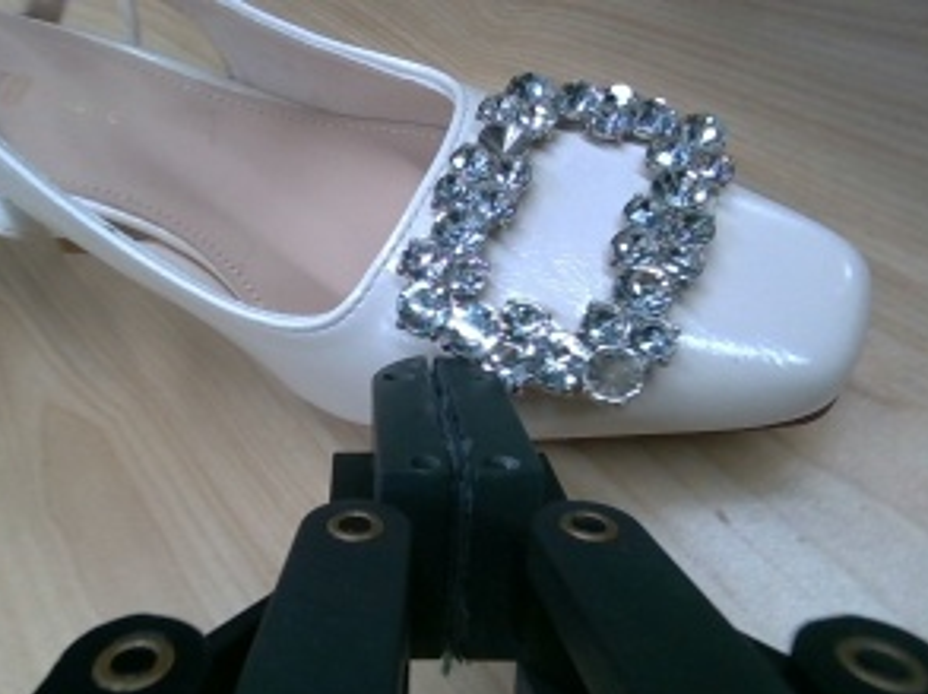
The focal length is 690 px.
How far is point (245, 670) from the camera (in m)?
0.053
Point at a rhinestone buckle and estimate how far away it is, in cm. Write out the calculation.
Position in the image: (593, 359)
Endpoints: (435, 192), (696, 281)
Span in the image = sqrt((696 - 435)^2 + (281 - 192)^2) = 276 px
Physical span: about 4.1 cm
Distance = focal length * physical span / span in the image = 690 * 4.1 / 276 = 10.2 cm
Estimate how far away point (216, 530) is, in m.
0.153
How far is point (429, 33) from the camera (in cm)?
20.5
